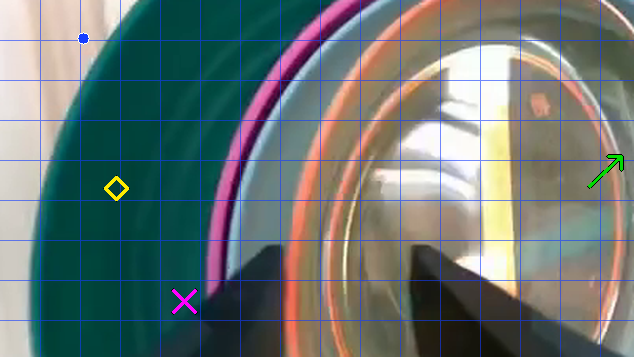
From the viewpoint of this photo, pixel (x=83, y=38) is seventeen centimetres away.
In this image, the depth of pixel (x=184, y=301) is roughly fourteen centimetres.
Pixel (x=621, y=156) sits seventeen centimetres from the camera.
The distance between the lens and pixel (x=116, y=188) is thirteen centimetres.
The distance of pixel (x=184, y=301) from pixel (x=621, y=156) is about fifteen centimetres.
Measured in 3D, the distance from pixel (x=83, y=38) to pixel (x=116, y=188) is seven centimetres.
